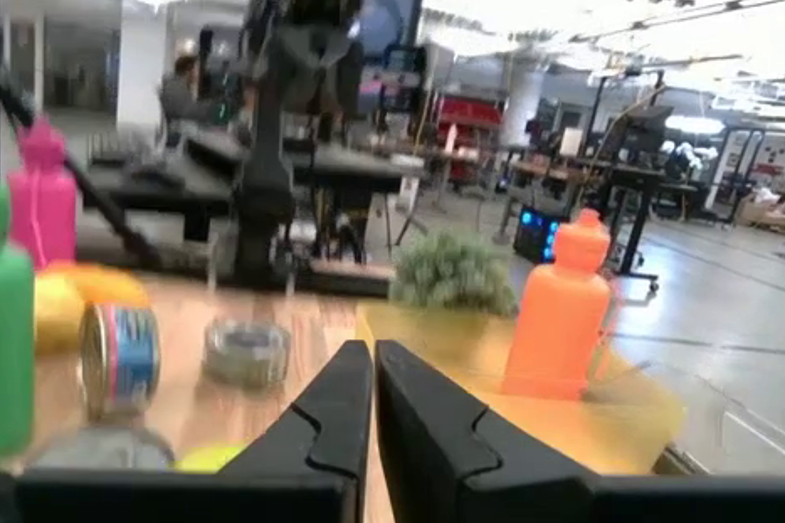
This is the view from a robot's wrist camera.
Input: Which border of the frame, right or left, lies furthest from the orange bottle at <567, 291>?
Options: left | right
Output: left
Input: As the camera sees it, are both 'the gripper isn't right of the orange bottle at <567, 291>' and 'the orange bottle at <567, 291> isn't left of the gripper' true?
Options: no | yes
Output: yes
